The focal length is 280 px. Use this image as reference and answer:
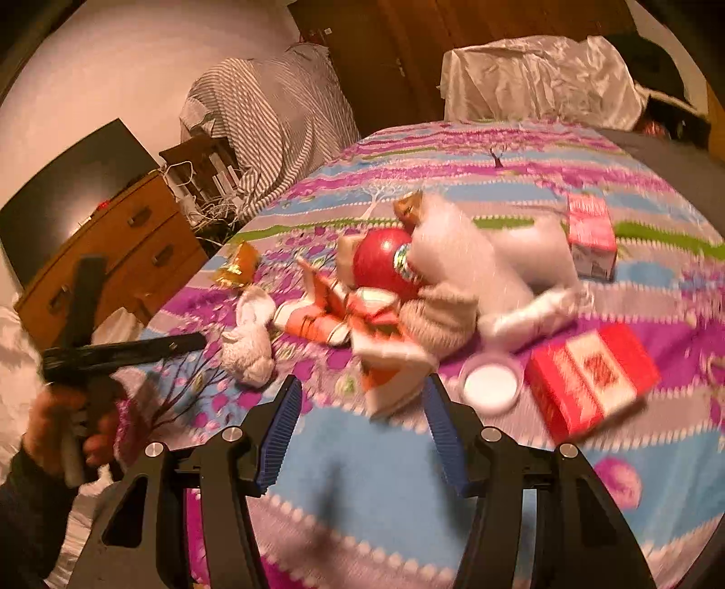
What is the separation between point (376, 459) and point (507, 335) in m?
0.11

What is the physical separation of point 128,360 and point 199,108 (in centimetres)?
170.9

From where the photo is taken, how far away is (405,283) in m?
0.20

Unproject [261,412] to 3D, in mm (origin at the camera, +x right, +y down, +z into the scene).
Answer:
(-35, 36, 89)

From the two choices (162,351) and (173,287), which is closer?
(162,351)

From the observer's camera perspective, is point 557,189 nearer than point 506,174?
Yes

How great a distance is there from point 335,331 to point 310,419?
7.6 cm

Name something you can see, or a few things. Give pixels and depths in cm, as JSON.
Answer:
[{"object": "red box", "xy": [589, 376], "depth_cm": 11.5}]

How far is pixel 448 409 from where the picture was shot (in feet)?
0.29

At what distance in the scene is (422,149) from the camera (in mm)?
655

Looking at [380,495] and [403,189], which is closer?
[380,495]

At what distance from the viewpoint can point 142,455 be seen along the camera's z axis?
0.06 m

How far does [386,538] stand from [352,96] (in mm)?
2752

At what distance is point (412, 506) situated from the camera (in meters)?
0.12

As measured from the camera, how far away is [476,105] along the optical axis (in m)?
1.01

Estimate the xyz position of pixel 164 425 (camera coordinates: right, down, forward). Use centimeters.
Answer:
(-18.8, 11.0, 20.0)

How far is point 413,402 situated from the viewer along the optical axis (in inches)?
6.59

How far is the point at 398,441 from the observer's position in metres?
0.15
